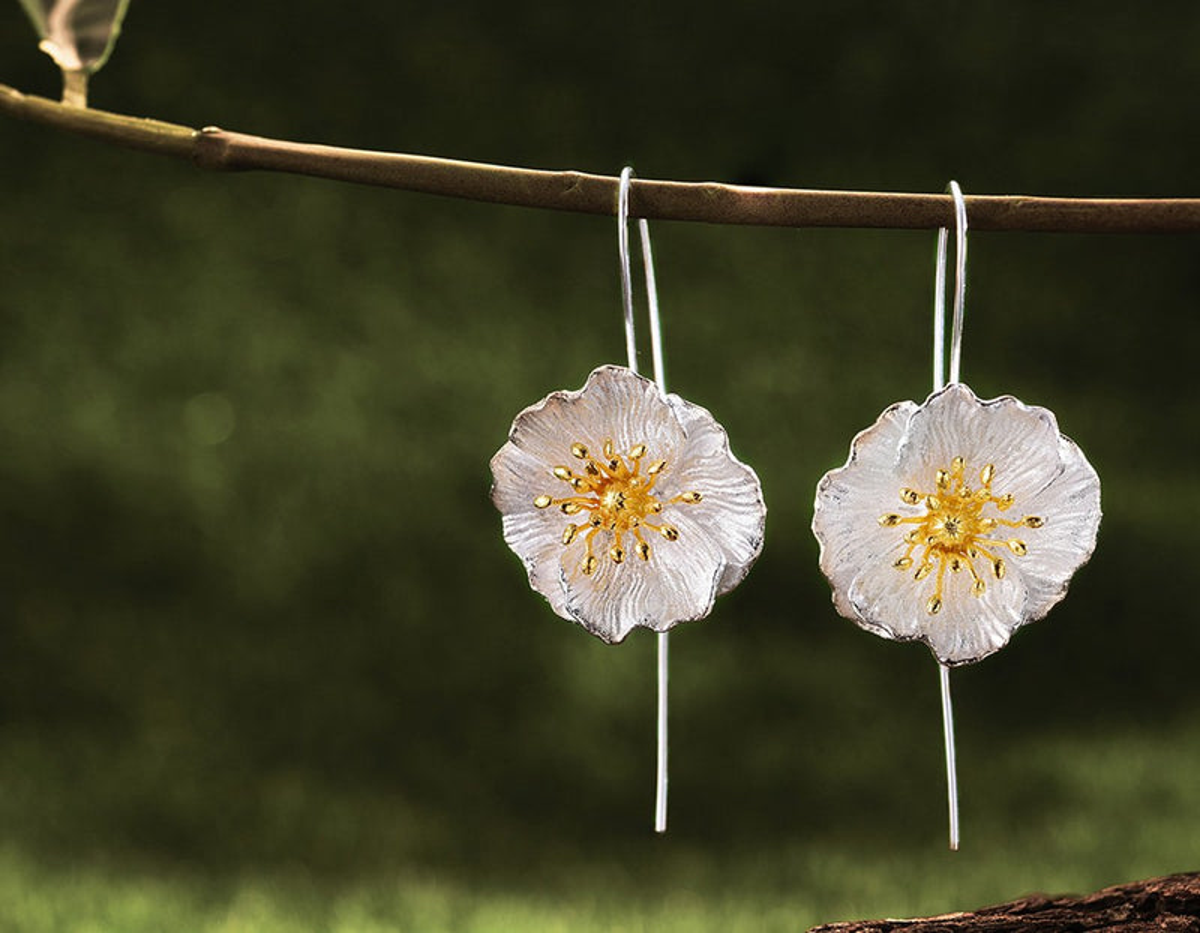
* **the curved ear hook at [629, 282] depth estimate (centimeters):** 14.8
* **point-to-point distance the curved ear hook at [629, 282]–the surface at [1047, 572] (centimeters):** 3.3
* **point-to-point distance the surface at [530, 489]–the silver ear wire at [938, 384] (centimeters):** 2.7
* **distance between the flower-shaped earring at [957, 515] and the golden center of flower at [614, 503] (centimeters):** 2.2
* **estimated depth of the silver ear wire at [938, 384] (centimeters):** 15.3
